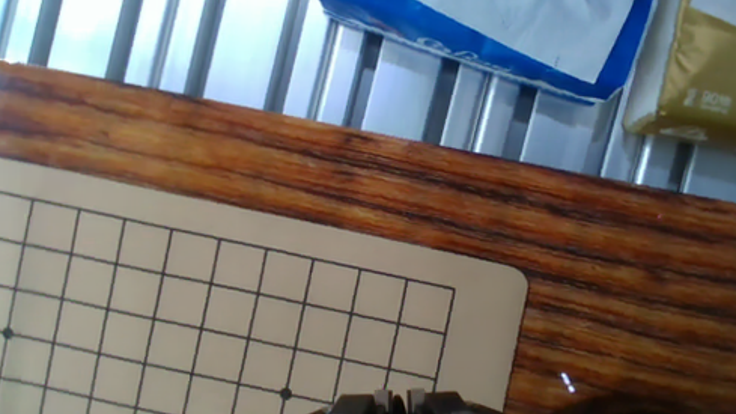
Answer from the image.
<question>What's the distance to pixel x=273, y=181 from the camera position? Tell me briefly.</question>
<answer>13.3 inches from the camera.</answer>
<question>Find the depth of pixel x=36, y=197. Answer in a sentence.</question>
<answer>That's 13.7 inches.</answer>
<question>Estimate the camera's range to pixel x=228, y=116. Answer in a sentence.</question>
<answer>Its depth is about 13.4 inches.</answer>
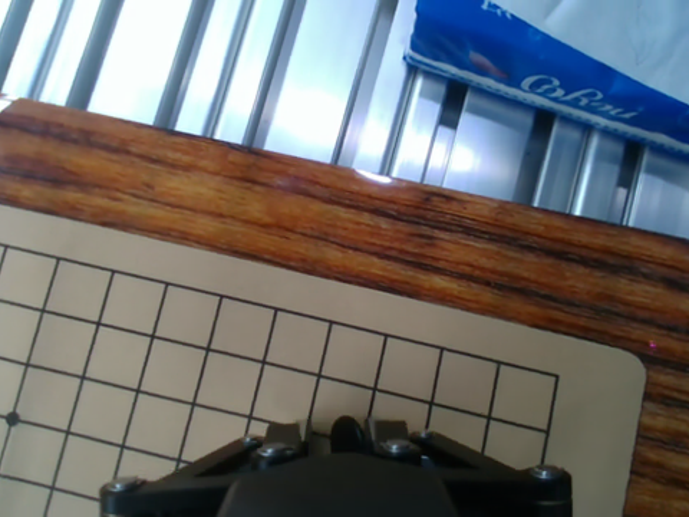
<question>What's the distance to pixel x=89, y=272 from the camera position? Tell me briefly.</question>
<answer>10.8 inches from the camera.</answer>
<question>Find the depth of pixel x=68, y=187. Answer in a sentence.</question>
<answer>That's 11.0 inches.</answer>
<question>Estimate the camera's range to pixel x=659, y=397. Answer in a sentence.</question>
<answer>Its depth is about 10.4 inches.</answer>
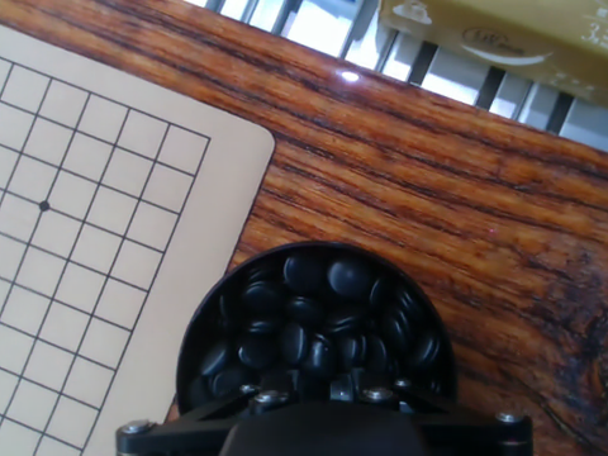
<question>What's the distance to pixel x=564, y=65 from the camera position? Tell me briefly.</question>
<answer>10.8 inches from the camera.</answer>
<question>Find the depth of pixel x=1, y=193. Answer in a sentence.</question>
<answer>That's 12.8 inches.</answer>
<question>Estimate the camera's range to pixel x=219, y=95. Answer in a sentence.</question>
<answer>Its depth is about 12.6 inches.</answer>
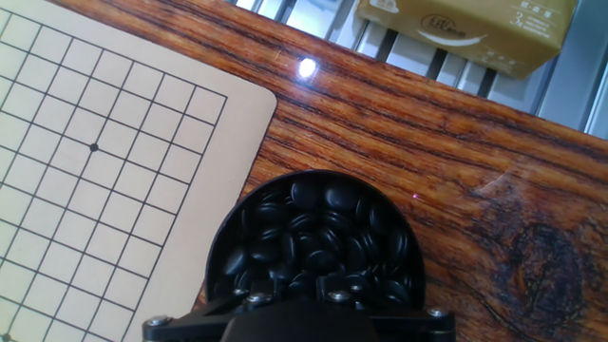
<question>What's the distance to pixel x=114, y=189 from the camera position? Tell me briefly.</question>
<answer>11.7 inches from the camera.</answer>
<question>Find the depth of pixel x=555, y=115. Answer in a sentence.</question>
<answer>That's 12.6 inches.</answer>
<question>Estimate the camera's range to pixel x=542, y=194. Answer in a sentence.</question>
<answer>Its depth is about 12.2 inches.</answer>
